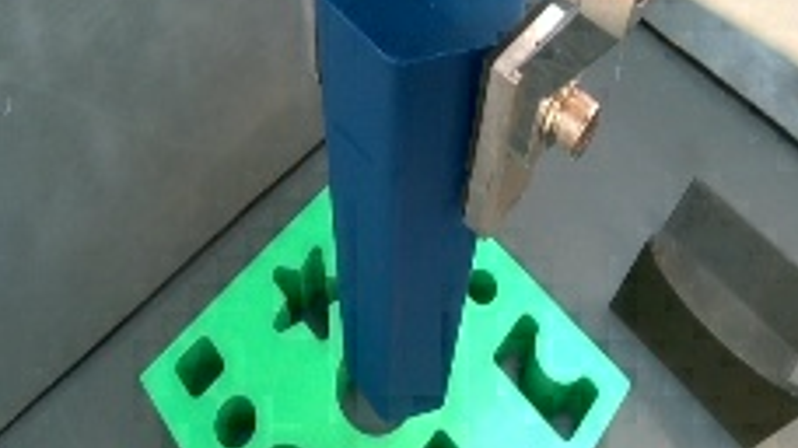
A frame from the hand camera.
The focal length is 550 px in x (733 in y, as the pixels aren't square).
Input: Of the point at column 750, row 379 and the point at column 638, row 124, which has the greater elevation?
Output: the point at column 750, row 379
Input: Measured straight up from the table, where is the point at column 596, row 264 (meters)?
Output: 0.000 m
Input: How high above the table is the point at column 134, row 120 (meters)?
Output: 0.080 m
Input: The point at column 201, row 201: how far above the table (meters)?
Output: 0.026 m
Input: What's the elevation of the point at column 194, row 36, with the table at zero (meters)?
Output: 0.092 m
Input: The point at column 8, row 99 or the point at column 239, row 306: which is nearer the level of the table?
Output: the point at column 239, row 306
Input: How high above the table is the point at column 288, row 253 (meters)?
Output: 0.049 m
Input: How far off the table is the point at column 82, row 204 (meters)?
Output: 0.065 m
